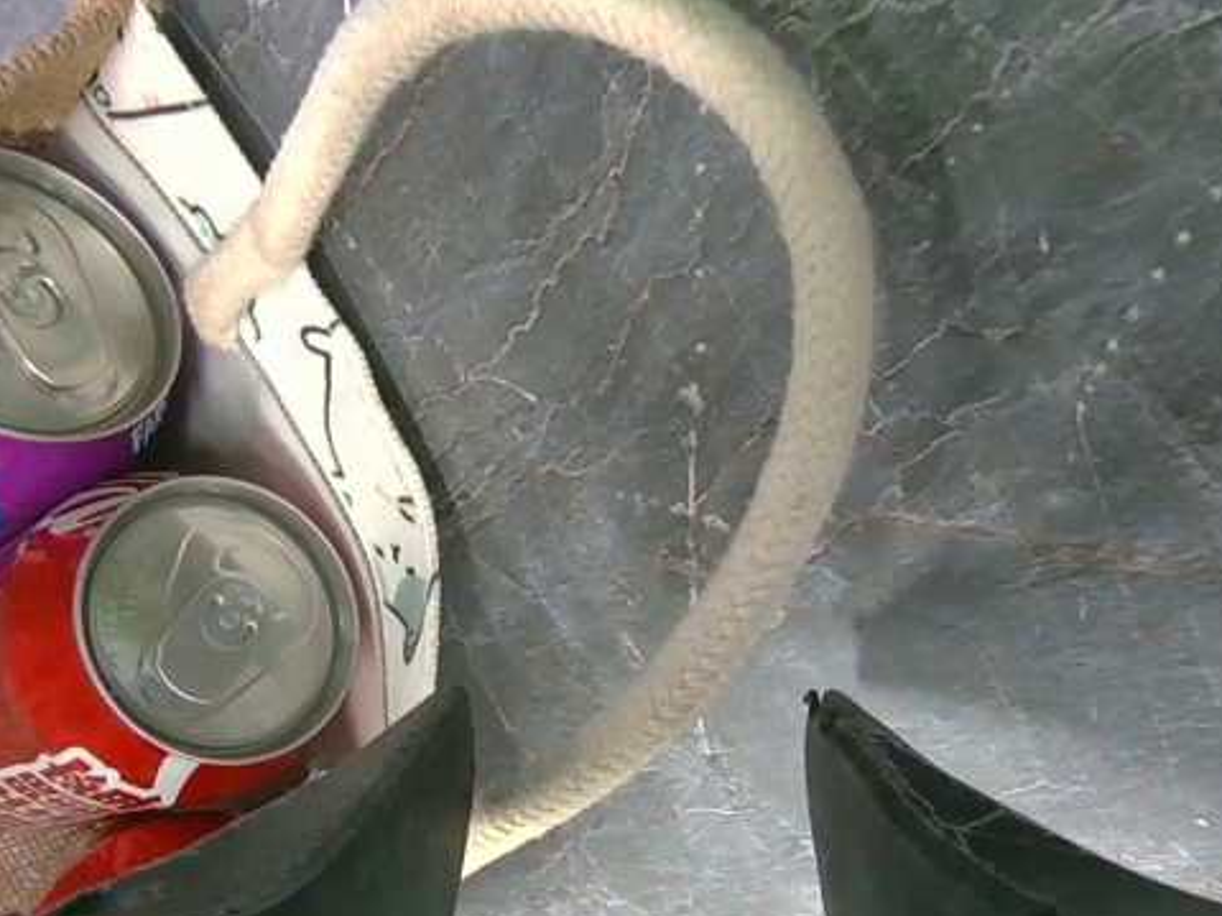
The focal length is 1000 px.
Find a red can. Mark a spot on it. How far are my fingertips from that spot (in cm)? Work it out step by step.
Where the fingertips would meet: at (635, 720), depth ≈ 14.9 cm
Red can: at (146, 657), depth ≈ 17.1 cm
Forward = object depth - fingertip depth = 17.1 - 14.9 = 2.2 cm
Right of the fingertips ≈ -8.5 cm
Down from the fingertips ≈ -0.8 cm
Distance = √(forward² + right² + down²) = √(2.2² + (-8.5)² + (-0.8)²) = 8.8 cm
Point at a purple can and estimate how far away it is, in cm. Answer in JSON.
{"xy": [3, 355], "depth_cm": 16.8}
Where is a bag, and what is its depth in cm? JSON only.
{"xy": [781, 131], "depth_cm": 11.8}
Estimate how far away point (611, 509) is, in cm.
16.8
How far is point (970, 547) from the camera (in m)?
0.14
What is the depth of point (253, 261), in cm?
17.2
